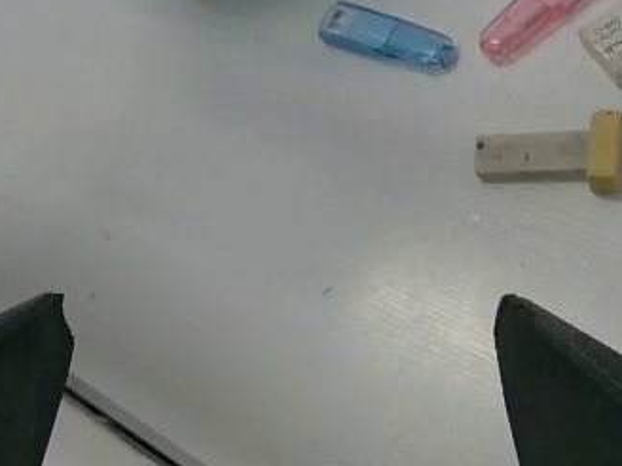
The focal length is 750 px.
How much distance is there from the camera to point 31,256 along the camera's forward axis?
49.5cm

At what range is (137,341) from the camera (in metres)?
0.431

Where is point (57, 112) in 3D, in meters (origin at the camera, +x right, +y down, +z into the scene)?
(-0.182, -0.087, 0.533)

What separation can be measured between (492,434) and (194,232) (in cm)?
20.6

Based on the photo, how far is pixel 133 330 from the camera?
435 millimetres

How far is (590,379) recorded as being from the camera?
10.0 cm

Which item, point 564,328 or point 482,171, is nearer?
point 564,328

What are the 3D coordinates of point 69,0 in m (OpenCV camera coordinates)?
(-0.188, -0.180, 0.572)

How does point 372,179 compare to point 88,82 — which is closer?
point 372,179

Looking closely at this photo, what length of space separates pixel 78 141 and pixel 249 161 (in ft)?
0.482

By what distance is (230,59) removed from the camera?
1.553ft

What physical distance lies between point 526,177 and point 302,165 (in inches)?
4.99

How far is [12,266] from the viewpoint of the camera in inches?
19.73

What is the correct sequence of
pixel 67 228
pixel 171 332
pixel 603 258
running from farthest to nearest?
pixel 67 228 → pixel 171 332 → pixel 603 258

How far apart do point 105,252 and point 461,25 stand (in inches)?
9.98

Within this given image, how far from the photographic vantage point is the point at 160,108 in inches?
19.20

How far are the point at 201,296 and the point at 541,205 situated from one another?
19.1cm

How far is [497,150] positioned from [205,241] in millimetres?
174

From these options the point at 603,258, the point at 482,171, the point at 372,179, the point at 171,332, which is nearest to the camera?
the point at 603,258

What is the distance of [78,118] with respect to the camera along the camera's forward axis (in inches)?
20.52

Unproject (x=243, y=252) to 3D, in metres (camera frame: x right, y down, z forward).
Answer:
(-0.038, 0.011, 0.418)

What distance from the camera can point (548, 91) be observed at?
1.209 ft

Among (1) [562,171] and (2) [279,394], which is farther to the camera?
(2) [279,394]
